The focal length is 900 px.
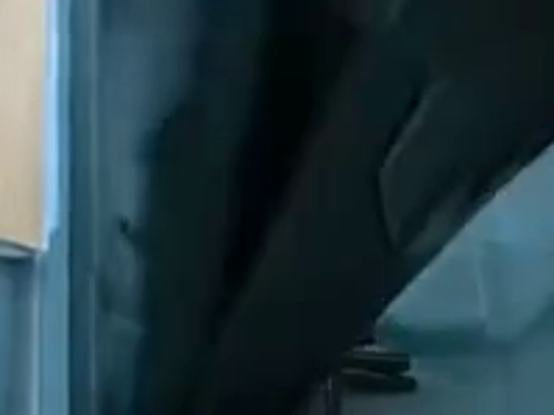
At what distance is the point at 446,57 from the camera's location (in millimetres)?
60

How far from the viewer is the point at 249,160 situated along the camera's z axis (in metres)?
0.07

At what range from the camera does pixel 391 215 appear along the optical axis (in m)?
0.07

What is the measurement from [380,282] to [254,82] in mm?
19

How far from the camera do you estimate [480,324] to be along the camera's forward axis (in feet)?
0.43

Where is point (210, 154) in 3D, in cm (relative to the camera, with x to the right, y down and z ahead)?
(-0.5, -0.4, 7.1)

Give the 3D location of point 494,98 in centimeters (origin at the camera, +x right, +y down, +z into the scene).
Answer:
(1.4, -0.7, 6.0)

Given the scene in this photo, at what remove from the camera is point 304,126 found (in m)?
0.07

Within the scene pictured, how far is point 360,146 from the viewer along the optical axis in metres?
0.07

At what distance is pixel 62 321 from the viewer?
0.323ft

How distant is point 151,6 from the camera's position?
0.07 meters

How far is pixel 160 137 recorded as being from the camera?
0.234 feet

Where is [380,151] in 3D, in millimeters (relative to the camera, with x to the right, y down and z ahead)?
(7, -4, 66)
